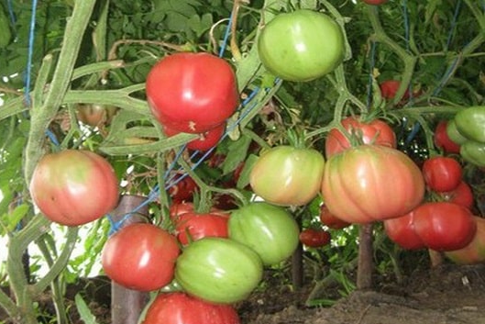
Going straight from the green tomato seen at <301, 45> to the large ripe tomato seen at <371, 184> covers 0.188 meters.
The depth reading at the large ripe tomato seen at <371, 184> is 0.967 meters.
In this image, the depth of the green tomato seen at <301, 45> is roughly 0.844 meters.
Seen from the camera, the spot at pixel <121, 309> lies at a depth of 1.179 meters.
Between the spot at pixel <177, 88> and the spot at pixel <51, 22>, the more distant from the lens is the spot at pixel <51, 22>.
